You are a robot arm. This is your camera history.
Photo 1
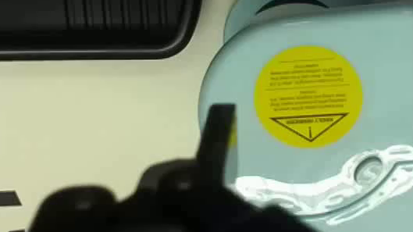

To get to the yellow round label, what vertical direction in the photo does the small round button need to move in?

up

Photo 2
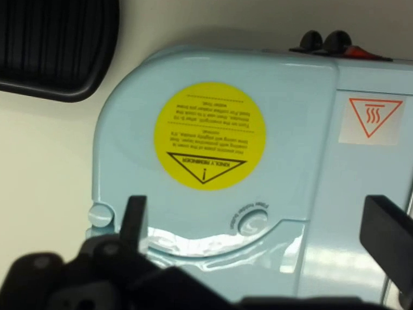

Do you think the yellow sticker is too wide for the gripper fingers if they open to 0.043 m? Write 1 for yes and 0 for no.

1

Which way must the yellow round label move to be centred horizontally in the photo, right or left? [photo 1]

left

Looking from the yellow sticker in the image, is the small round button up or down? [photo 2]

down

